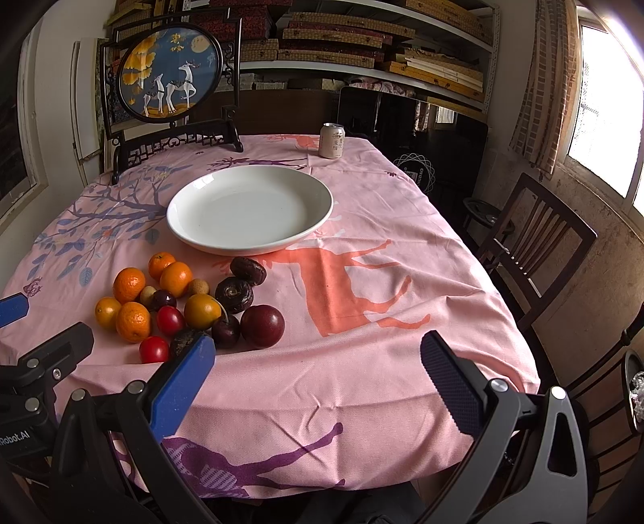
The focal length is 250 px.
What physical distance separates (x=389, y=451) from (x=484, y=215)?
54.60 inches

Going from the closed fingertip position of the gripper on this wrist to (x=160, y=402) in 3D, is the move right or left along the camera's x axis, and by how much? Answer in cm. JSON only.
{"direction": "left", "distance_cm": 5.0}

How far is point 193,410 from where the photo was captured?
14.8cm

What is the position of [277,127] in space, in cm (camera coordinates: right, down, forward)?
(-22.2, -72.9, 118.9)

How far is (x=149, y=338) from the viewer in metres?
0.175

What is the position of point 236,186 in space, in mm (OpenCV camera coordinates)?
(-150, -141, 424)

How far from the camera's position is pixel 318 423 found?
158mm

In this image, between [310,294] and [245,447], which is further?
[310,294]

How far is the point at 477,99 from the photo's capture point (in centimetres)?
108.2

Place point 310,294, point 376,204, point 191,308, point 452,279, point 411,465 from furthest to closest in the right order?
point 376,204, point 452,279, point 310,294, point 191,308, point 411,465

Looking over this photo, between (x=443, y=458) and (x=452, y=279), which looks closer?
(x=443, y=458)

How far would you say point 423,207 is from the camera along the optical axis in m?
0.432

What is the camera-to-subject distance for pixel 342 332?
219 mm

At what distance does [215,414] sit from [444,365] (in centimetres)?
16.4

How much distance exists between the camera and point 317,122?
1.185 m

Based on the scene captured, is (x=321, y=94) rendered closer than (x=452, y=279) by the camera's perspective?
No

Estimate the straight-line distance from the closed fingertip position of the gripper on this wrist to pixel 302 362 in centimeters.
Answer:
8.8

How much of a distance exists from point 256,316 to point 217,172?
0.328m

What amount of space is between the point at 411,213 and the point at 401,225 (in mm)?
57

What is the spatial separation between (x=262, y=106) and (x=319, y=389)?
53.55 inches

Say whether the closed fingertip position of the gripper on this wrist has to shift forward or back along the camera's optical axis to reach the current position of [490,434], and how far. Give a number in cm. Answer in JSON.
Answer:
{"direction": "back", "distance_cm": 8.8}

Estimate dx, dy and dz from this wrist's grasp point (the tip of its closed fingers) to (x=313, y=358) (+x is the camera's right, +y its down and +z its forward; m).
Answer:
(-0.006, 0.046, 0.075)

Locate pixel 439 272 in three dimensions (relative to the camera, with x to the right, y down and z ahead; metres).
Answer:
(0.162, 0.013, 0.304)

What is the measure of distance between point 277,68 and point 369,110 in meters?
0.571

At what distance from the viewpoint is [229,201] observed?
388 mm

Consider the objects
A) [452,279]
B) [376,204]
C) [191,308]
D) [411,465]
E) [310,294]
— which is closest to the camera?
[411,465]

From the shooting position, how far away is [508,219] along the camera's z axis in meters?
0.668
